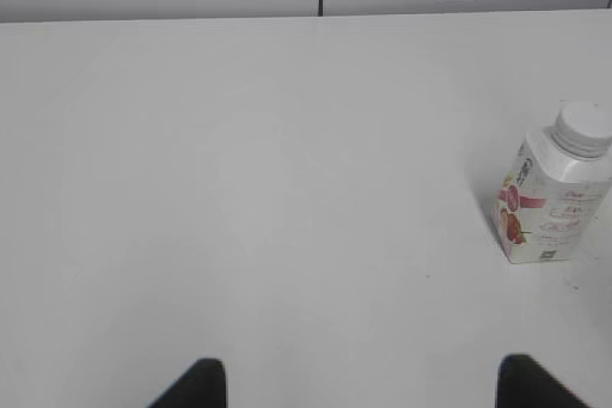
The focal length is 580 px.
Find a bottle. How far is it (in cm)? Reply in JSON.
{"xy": [552, 196], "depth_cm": 37.5}
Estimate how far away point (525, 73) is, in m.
0.620
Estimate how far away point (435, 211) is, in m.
0.479
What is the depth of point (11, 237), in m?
0.431
